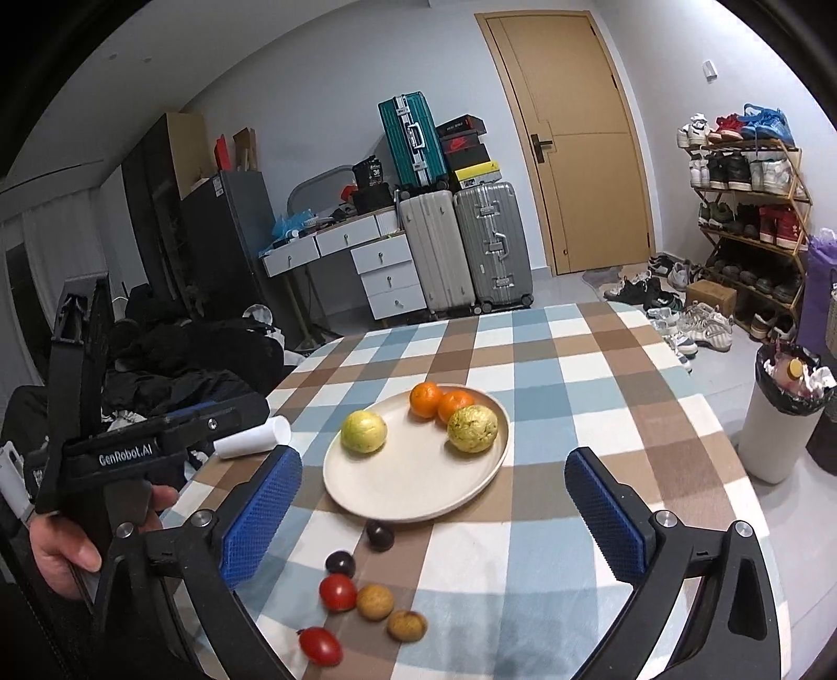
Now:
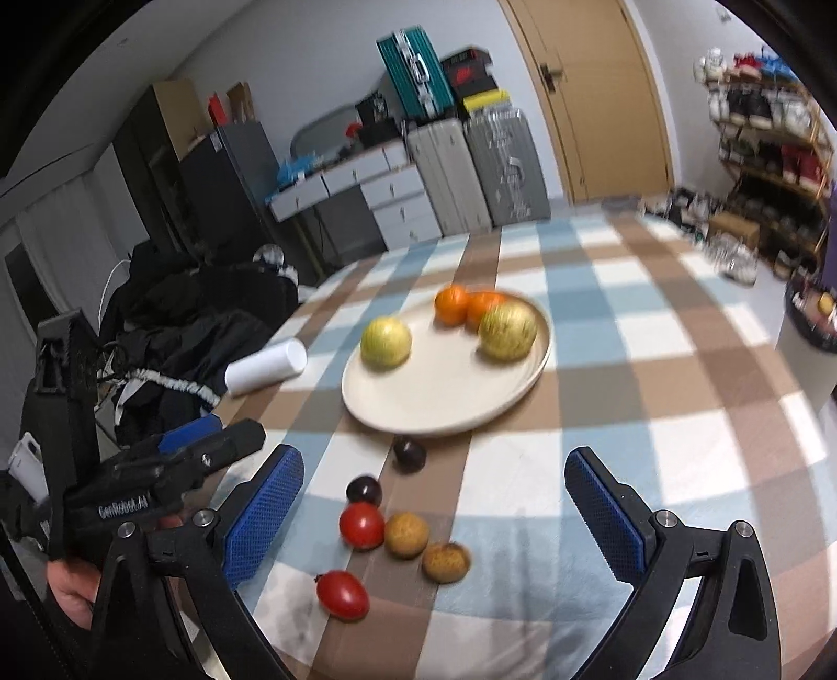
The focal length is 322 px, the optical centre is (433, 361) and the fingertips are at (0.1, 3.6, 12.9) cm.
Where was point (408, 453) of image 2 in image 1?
[378, 535]
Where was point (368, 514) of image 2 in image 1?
[343, 584]
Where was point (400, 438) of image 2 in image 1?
[372, 522]
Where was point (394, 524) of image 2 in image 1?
[365, 594]
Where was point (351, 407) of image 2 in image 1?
[330, 490]
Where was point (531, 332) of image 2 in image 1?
[492, 431]
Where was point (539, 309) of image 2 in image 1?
[502, 409]
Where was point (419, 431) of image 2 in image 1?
[388, 518]
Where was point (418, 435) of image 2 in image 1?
[387, 521]
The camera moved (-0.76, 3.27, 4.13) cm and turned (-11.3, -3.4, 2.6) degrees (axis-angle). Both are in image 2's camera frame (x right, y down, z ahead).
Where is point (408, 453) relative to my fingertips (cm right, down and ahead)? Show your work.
In image 1: (378, 535)
Lens distortion: too large to triangulate
Depth ≈ 23.1 cm
Right of the camera ≈ -1.9 cm
Down from the camera ≈ 6.8 cm
From the fingertips = (right, down, depth) - fingertips = (-1.9, 6.8, 23.1) - (0.1, 3.6, 12.9) = (-2.0, 3.2, 10.2) cm
Between the fingers? no
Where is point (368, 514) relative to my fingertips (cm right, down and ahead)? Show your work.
In image 1: (343, 584)
Lens distortion: too large to triangulate
Depth ≈ 19.0 cm
Right of the camera ≈ -4.3 cm
Down from the camera ≈ 10.0 cm
From the fingertips = (right, down, depth) - fingertips = (-4.3, 10.0, 19.0) - (0.1, 3.6, 12.9) = (-4.4, 6.4, 6.1) cm
Between the fingers? no
